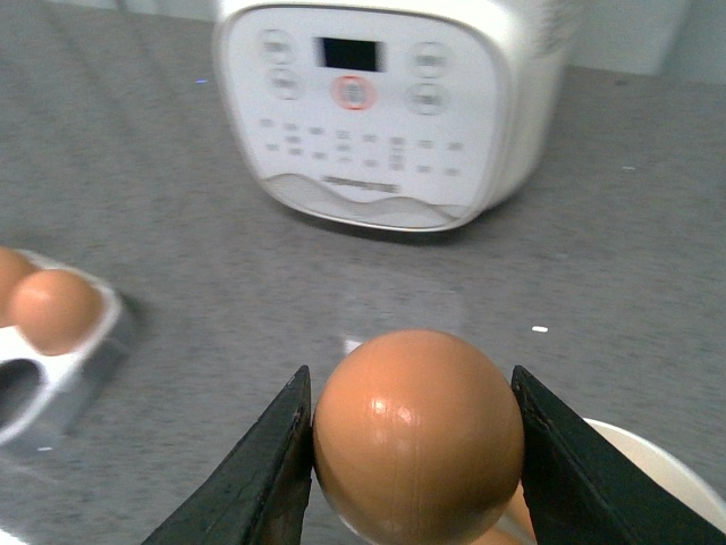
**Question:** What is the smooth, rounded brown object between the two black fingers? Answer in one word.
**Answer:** Egg

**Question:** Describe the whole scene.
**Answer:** A black two-fingered gripper holds a brown egg above a dark grey surface, with a pale bowl partly visible beneath it at the lower right. On the left, more brown eggs sit in a light-coloured holder with an empty round hole. At the back stands a white appliance with a small dark display and a panel of buttons.

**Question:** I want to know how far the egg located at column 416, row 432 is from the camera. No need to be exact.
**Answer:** The range from the camera to the egg located at column 416, row 432 is 7 centimeters.

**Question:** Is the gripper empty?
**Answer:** No, the gripper is holding something between its fingers.

